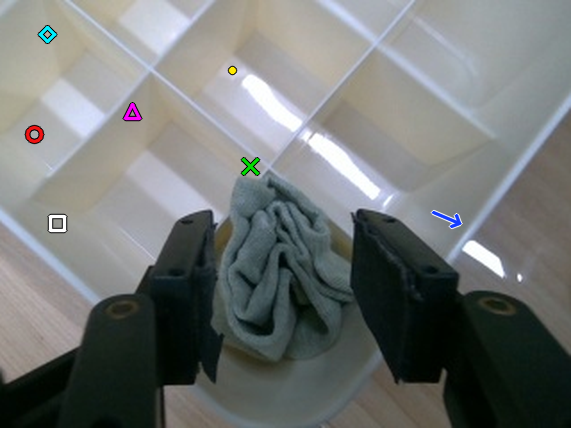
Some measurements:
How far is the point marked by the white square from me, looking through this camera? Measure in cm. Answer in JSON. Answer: {"answer_cm": 13.1}
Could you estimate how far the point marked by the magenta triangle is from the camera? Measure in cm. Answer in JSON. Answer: {"answer_cm": 14.7}
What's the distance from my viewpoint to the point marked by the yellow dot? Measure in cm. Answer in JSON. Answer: {"answer_cm": 18.9}
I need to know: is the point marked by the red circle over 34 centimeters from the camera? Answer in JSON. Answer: {"answer": false}
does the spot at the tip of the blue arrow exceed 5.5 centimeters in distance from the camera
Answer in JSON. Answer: {"answer": true}
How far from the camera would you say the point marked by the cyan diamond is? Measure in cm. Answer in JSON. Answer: {"answer_cm": 15.7}
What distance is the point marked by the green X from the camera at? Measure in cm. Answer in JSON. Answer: {"answer_cm": 15.8}
